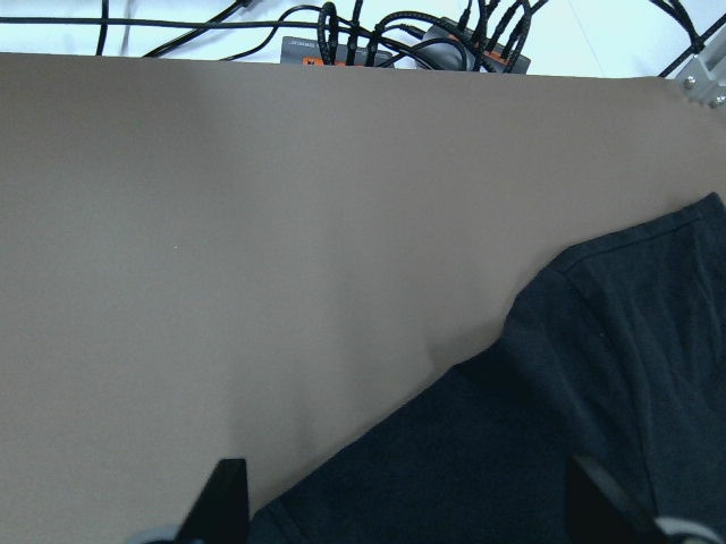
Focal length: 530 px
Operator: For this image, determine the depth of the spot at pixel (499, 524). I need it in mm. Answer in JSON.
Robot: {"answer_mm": 224}
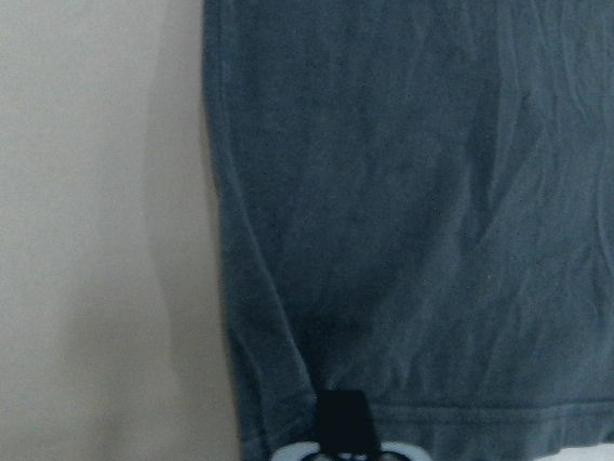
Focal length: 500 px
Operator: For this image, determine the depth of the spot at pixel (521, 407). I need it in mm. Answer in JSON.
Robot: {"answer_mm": 191}
